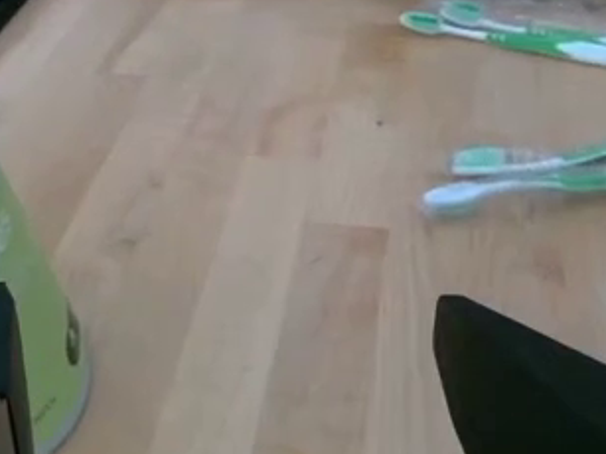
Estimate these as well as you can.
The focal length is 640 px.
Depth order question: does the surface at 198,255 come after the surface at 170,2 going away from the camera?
No.

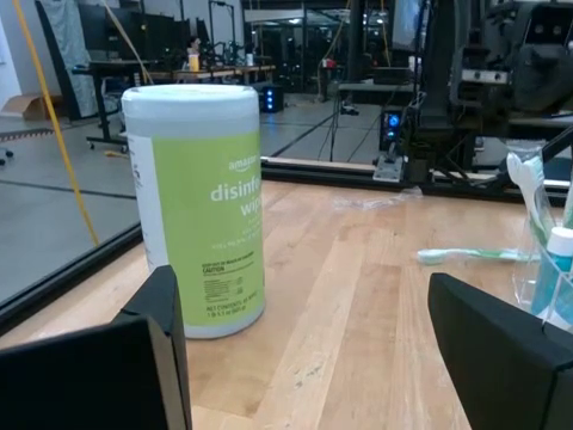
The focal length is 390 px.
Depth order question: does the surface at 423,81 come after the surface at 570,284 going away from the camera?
Yes.

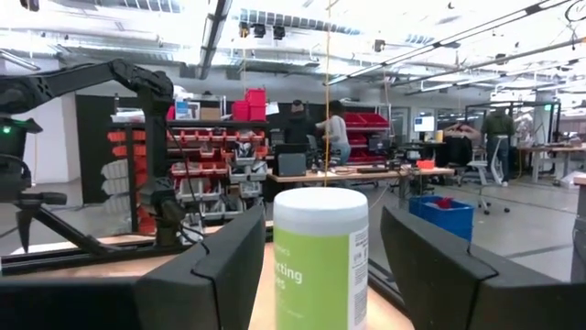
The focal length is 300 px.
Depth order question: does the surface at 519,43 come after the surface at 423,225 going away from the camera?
Yes.

